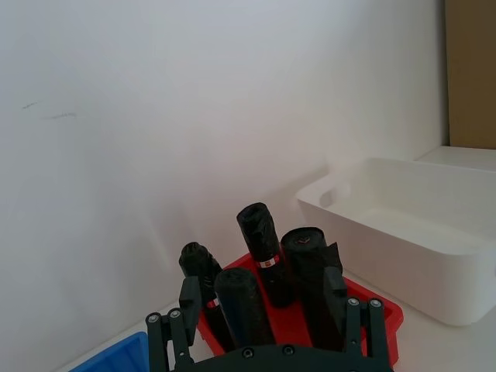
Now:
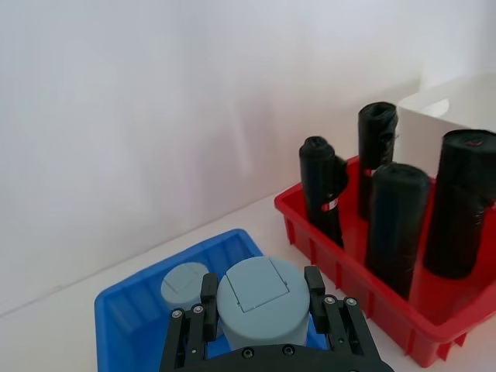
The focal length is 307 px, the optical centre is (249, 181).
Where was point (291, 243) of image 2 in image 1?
[203, 339]
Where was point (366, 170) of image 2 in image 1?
[256, 262]
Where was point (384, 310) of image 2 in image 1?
out of view
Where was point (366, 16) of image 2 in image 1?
[260, 126]
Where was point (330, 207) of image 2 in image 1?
[215, 304]
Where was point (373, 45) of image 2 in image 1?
[273, 146]
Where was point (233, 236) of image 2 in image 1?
[135, 341]
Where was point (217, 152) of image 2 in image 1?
[136, 256]
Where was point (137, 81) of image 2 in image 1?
[52, 208]
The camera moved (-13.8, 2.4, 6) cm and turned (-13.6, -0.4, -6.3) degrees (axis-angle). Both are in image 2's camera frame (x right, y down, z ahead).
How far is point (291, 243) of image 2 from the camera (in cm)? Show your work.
In image 1: (203, 339)
Lens distortion: small
Without the rotation = (203, 339) rotated by (13.6, 0.4, 6.3) degrees = (197, 250)
Parallax in x = 197 − 291 = -94 px
Pixels from centre = 197 − 249 = -52 px
Depth = (focal length × move right − pixels from centre × move ahead) / parallax = (307 × (-13.8) − (-52) × 6) / (-94) = (-4236.6 − (-312)) / (-94) = -3924.6 / (-94) = 41.8 cm
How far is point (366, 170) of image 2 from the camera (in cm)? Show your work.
In image 1: (256, 262)
Lens distortion: small
Without the rotation = (256, 262) rotated by (13.6, 0.4, 6.3) degrees = (253, 188)
Parallax in x = 253 − 366 = -113 px
Pixels from centre = 253 − 249 = 4 px
Depth = (focal length × move right − pixels from centre × move ahead) / parallax = (307 × (-13.8) − 4 × 6) / (-113) = (-4236.6 − 24) / (-113) = -4260.6 / (-113) = 37.7 cm
